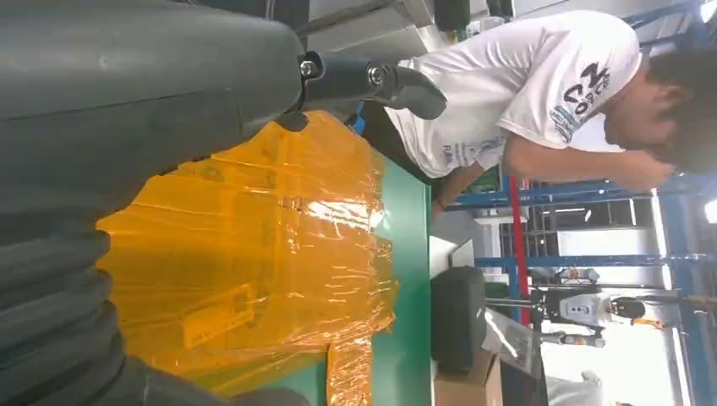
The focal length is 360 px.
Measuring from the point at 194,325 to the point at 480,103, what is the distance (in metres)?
0.736

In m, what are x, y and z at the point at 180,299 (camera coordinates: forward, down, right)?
(0.278, 0.073, -0.141)

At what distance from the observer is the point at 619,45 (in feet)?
2.203

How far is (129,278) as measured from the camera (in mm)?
243

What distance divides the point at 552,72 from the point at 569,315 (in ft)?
9.012

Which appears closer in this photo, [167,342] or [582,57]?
[167,342]

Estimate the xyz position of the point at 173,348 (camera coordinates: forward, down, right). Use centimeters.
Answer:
(27.0, 10.8, -14.3)

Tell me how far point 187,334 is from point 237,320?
5.3cm

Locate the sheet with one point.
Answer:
(263, 271)

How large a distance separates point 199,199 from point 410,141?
2.222ft

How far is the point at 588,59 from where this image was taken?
0.678 metres

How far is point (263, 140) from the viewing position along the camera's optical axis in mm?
378

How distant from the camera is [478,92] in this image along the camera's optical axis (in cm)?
80.8

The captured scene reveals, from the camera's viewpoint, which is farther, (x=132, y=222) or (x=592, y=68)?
(x=592, y=68)

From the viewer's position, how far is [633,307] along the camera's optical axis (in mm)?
2689

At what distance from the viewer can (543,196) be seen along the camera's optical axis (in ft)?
8.849

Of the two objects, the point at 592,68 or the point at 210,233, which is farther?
the point at 592,68

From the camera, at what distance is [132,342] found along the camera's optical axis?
0.795 feet
